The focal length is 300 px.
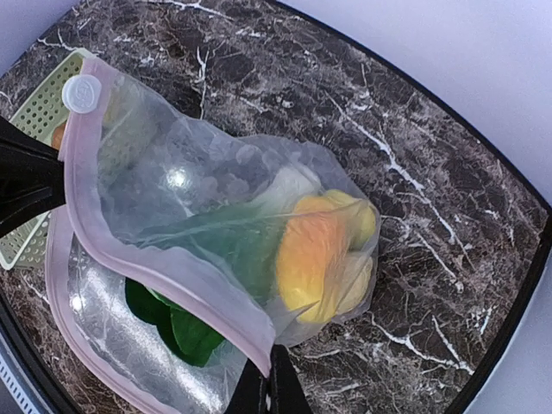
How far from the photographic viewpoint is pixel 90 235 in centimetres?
9.9

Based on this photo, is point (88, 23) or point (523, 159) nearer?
point (523, 159)

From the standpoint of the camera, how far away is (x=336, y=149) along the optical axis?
381 millimetres

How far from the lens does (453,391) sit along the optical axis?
11.42 inches

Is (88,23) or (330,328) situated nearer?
(330,328)

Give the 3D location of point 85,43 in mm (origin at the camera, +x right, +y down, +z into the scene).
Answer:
(-380, -342, 469)

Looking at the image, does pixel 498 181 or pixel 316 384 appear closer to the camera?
pixel 316 384

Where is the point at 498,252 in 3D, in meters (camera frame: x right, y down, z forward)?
(0.332, 0.065, 0.334)

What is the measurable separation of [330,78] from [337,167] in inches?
5.92

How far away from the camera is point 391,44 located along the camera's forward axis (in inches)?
15.99

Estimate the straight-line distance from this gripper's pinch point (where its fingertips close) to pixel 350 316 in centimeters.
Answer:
25.3

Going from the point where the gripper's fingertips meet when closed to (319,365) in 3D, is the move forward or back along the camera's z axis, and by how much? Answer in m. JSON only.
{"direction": "forward", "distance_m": 0.219}

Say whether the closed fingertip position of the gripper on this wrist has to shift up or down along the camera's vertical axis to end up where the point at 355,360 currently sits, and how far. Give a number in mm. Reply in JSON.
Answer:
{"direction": "down", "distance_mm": 132}

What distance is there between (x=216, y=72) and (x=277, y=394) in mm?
448

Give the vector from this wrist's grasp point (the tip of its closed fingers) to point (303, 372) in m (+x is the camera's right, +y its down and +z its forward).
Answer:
(0.041, 0.143, 0.218)

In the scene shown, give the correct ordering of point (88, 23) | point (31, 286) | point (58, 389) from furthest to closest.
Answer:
1. point (88, 23)
2. point (31, 286)
3. point (58, 389)

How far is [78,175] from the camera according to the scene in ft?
0.342

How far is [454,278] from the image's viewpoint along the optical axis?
0.330 metres

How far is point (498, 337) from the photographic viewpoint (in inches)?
12.06

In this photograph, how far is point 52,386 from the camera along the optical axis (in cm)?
30.4

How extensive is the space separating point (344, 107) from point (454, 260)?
26.3 centimetres

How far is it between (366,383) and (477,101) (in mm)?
436

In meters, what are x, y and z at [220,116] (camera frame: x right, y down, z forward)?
(-0.067, -0.129, 0.401)

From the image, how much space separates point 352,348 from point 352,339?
11 mm

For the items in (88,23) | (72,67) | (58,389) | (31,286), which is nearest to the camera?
(58,389)

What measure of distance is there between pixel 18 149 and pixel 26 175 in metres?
0.013

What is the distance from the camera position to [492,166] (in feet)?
1.207
